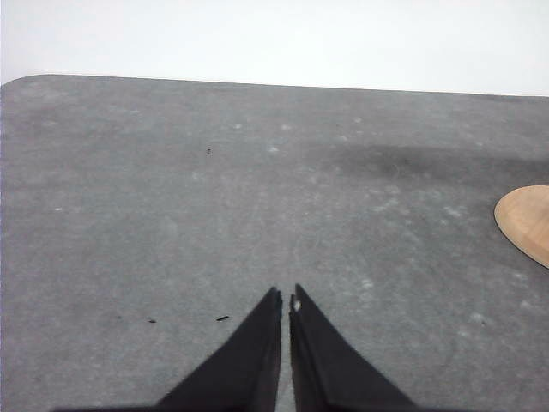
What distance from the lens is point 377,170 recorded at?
446 millimetres

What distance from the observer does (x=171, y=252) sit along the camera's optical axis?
30.6 cm

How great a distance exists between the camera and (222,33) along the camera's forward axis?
0.644 metres

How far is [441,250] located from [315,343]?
10.65 inches

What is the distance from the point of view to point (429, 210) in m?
0.380

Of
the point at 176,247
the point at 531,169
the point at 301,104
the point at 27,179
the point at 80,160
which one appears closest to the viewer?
the point at 176,247

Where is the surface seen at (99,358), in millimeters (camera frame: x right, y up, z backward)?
(-108, -88, -226)

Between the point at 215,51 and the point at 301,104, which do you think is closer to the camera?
the point at 301,104

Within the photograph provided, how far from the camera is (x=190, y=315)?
25.5 cm

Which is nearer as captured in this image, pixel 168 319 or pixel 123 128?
pixel 168 319

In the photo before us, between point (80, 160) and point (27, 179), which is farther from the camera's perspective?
point (80, 160)

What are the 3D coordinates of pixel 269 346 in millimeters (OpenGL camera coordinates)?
(-4, -33, -91)

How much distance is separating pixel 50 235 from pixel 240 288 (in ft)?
0.542

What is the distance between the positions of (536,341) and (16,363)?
0.317 m

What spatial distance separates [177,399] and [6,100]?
643 millimetres

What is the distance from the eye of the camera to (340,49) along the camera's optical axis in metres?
0.667

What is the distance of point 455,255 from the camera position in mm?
326

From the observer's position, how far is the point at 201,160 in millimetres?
438

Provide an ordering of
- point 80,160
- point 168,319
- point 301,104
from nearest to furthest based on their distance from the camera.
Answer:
1. point 168,319
2. point 80,160
3. point 301,104

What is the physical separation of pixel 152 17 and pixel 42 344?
1.822 ft

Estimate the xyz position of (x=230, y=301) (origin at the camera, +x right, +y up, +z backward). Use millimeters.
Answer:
(-38, -66, -267)

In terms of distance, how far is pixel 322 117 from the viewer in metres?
0.580
